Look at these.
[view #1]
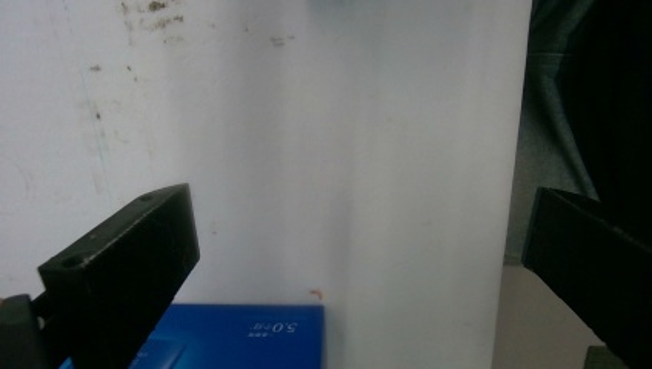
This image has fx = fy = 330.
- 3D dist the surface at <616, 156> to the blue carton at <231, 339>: 13.8 inches
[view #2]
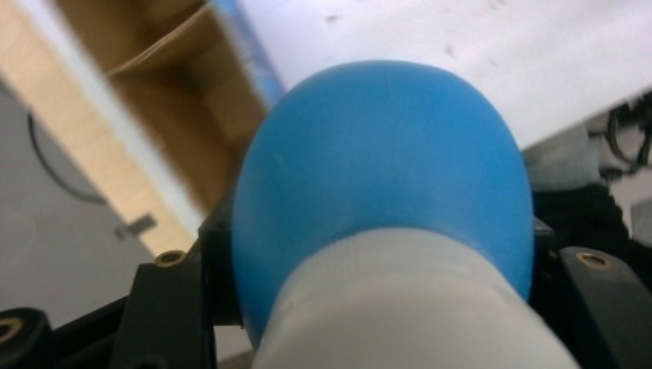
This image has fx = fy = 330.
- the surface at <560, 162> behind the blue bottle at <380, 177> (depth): 17.5 inches
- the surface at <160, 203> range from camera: 18.0 inches
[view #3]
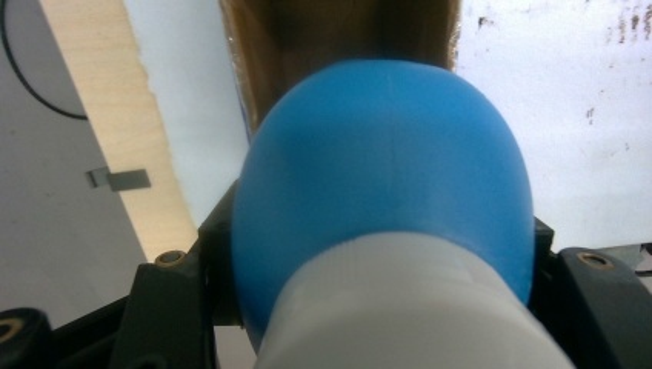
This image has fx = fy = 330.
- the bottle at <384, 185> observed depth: 3.0 inches
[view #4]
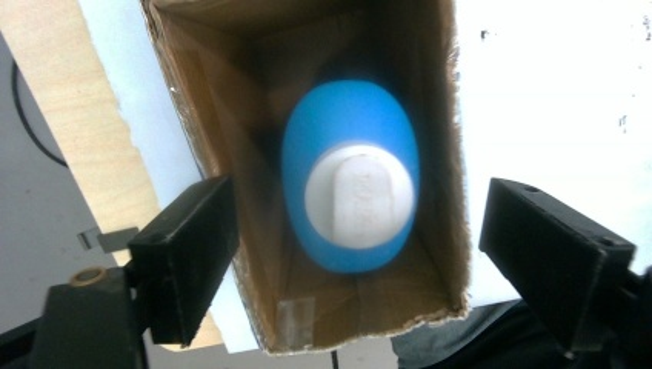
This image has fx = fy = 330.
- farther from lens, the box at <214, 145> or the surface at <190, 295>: the box at <214, 145>
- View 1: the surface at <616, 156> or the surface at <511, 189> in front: the surface at <511, 189>
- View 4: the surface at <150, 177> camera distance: 11.9 inches
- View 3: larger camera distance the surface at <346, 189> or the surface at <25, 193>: the surface at <25, 193>
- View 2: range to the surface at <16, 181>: 41.6 inches
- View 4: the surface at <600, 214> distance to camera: 12.0 inches
